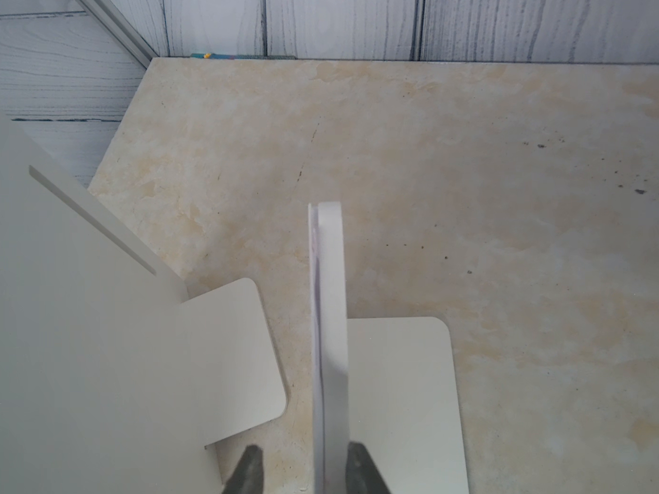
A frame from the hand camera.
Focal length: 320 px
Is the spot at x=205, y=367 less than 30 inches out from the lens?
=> Yes
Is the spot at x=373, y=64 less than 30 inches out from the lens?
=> Yes
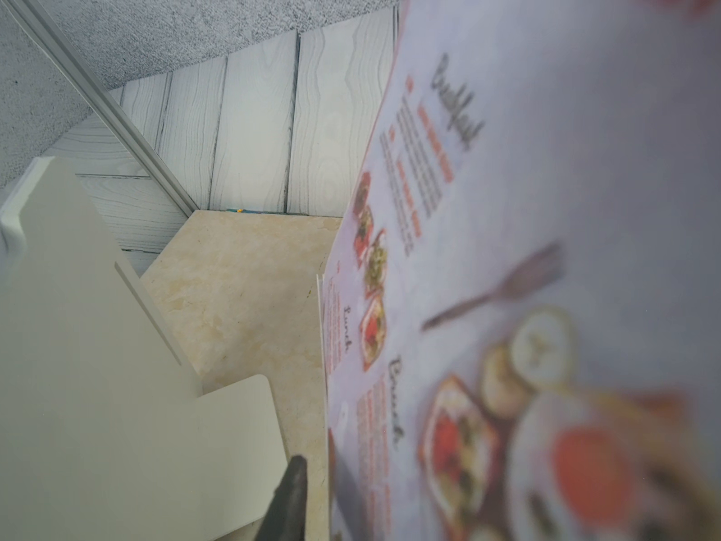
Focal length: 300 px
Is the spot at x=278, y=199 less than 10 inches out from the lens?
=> No
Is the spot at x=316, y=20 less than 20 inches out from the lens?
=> Yes
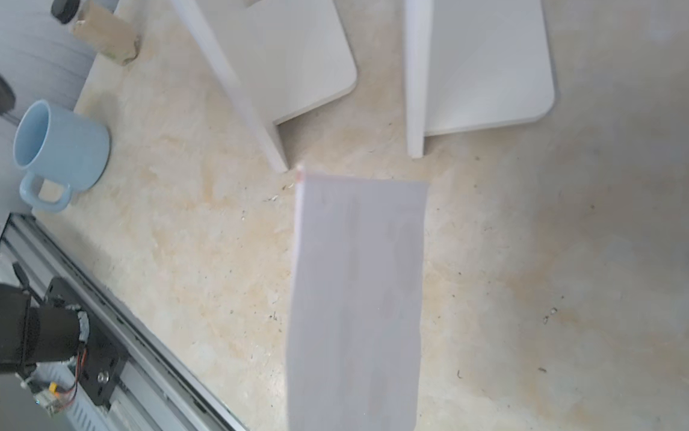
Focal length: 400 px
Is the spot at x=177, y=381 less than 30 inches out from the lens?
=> Yes
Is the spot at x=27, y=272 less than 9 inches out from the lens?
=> No
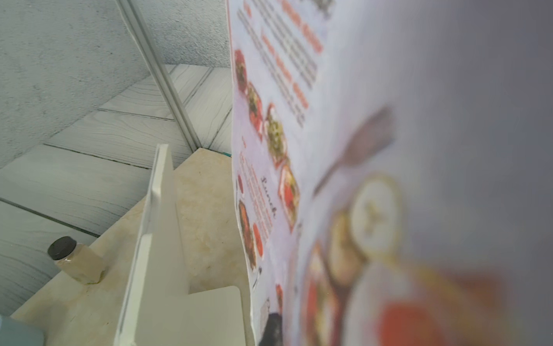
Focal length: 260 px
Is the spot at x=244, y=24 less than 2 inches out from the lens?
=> No
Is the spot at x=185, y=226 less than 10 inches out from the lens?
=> No
